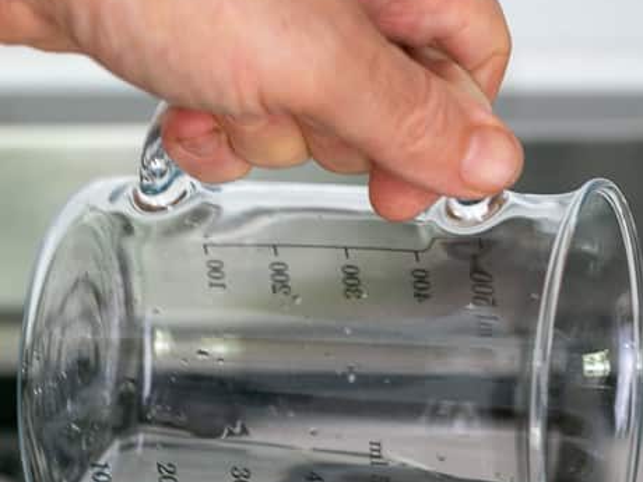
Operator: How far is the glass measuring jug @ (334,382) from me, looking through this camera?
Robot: About 65.1cm
